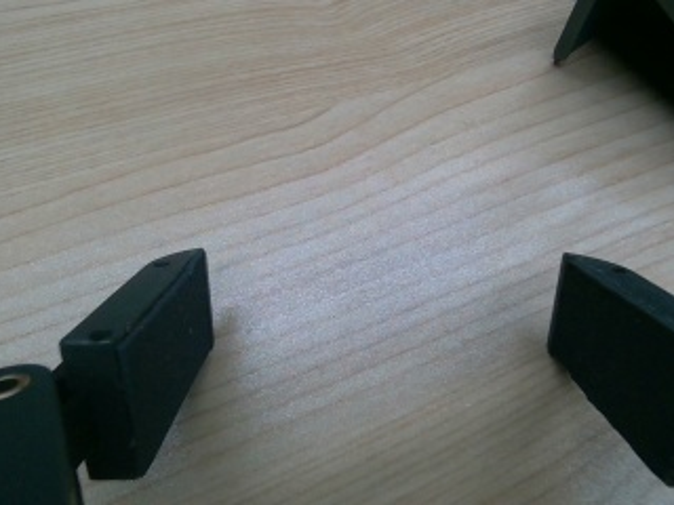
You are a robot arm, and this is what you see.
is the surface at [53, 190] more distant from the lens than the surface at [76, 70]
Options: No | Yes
No
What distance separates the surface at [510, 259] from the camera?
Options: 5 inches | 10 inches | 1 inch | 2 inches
5 inches
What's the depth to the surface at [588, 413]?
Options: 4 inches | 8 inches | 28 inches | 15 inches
4 inches
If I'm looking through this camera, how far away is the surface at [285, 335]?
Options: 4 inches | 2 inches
4 inches
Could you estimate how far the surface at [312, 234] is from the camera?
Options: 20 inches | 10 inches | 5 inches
5 inches
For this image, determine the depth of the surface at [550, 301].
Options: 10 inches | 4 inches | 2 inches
4 inches
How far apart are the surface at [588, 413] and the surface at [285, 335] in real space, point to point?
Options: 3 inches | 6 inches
3 inches
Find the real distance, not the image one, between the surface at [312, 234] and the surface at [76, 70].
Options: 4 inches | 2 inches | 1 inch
4 inches
